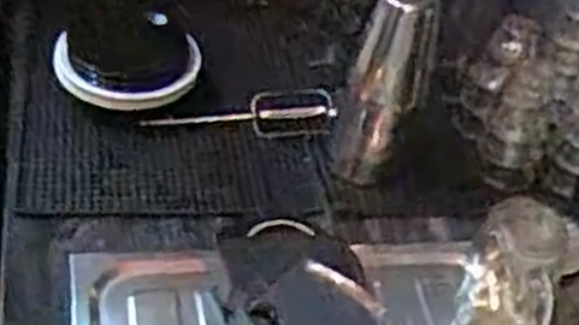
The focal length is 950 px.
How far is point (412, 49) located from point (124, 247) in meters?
0.33

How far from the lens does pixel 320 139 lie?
1004 mm

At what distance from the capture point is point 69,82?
97.0cm

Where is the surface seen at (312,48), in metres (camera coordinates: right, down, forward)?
(0.026, -0.134, 1.138)

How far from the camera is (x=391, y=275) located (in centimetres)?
90.7

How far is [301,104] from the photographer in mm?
999

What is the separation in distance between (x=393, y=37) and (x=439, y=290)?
23.8 cm

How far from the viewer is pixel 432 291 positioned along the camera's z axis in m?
0.90

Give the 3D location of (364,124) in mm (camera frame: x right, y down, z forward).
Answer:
(75, -38, 980)

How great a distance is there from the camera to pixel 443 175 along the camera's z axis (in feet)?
3.34

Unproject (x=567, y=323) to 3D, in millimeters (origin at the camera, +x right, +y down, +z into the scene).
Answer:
(263, 153, 941)

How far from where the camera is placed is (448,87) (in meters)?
1.04

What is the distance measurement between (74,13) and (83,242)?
0.45 m

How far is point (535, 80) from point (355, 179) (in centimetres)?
20.3

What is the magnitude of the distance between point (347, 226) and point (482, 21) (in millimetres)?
295

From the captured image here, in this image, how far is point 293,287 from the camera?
31.79 inches

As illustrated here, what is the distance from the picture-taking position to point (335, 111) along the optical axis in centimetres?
98.6
